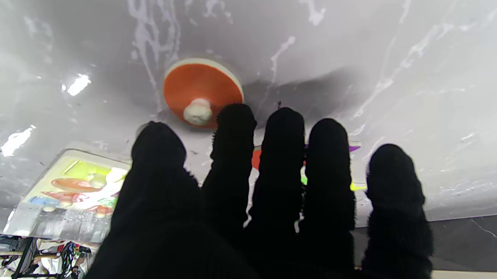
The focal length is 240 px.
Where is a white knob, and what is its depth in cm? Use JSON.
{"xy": [199, 111], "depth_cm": 11.1}
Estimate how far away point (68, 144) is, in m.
0.167
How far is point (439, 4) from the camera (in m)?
0.074
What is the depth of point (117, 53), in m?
0.093
